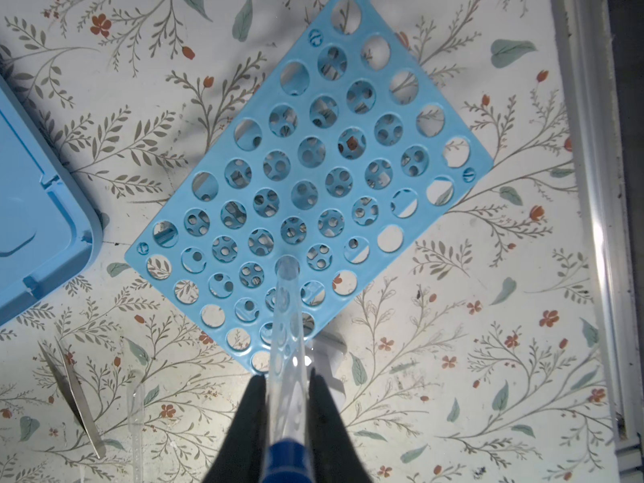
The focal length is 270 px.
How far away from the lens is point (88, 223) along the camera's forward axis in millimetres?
191

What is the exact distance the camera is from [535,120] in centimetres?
22.9

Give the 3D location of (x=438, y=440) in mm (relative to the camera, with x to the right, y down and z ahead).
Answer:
(115, 188, 295)

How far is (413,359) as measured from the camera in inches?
10.63

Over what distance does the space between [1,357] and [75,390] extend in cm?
7.5

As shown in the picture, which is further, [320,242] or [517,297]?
[517,297]

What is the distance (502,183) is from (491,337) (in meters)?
0.13

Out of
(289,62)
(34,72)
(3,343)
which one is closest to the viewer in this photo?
(289,62)

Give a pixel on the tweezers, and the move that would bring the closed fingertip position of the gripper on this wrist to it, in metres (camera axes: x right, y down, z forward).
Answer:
(77,401), offset (-0.231, 0.102, 0.151)

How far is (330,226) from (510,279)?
0.18 m

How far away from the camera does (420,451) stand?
296 millimetres

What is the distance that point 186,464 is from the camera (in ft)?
0.90

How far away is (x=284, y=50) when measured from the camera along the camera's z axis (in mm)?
197

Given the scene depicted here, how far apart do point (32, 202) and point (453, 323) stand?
1.231 feet

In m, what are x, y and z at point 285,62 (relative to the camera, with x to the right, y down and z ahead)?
(-0.021, -0.094, 0.149)

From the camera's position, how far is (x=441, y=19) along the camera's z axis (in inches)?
8.06

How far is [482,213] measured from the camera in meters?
0.24

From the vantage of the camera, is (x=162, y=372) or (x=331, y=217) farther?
(x=162, y=372)
